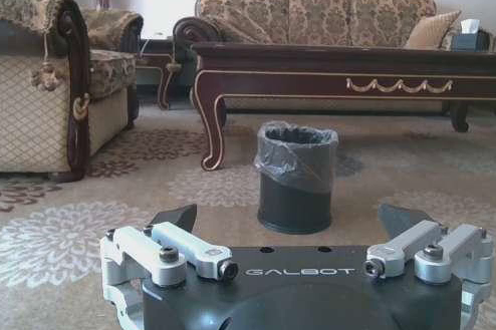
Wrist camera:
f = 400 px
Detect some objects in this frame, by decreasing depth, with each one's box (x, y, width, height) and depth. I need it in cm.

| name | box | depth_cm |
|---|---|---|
| beige throw pillow | [405, 11, 56, 38] | 311.1 |
| wooden side table | [137, 39, 44, 71] | 277.6 |
| tissue box | [451, 31, 39, 20] | 197.3 |
| black trash can | [255, 121, 83, 113] | 107.3 |

